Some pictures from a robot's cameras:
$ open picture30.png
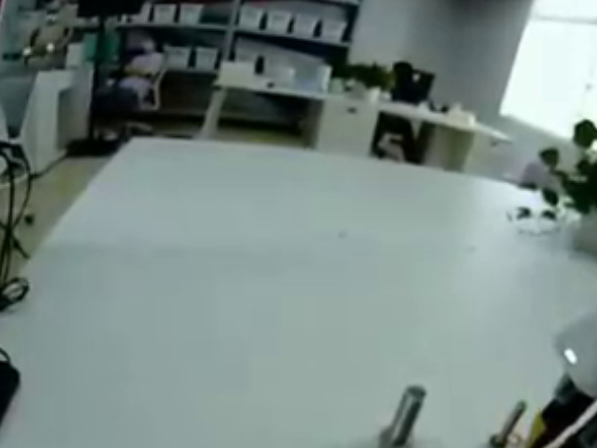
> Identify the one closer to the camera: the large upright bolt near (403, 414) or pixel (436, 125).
Pretty sure it's the large upright bolt near (403, 414).
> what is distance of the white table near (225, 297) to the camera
It's about 51.0cm away.
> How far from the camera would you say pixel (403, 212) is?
88.8cm, roughly.
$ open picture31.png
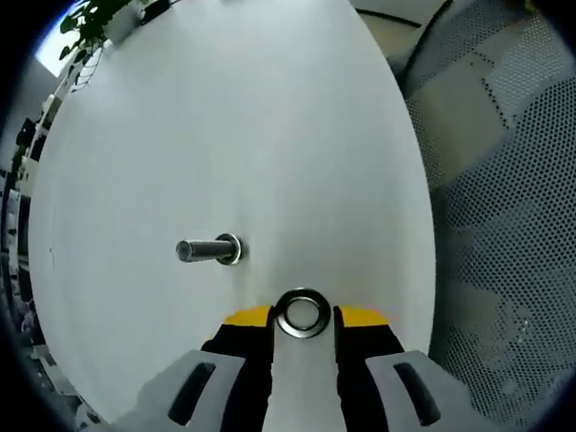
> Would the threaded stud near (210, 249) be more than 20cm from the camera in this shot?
no
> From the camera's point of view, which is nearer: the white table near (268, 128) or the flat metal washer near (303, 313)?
The flat metal washer is closer.
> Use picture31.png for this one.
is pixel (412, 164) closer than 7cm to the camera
no
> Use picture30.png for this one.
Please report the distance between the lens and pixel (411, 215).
It's 87.4cm away.
